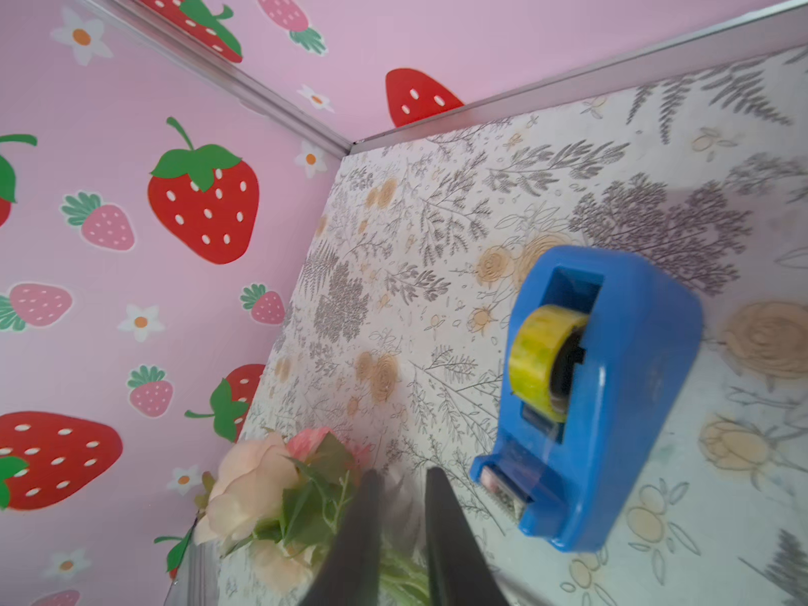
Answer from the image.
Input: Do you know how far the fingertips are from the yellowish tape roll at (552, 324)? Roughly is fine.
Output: 8 cm away.
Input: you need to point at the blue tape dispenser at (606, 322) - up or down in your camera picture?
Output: Shift up.
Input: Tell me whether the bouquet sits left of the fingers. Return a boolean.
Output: true
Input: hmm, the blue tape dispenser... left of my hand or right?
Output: Pretty sure it's right.
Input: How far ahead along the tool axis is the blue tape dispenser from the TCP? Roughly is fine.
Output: Around 5 cm forward.
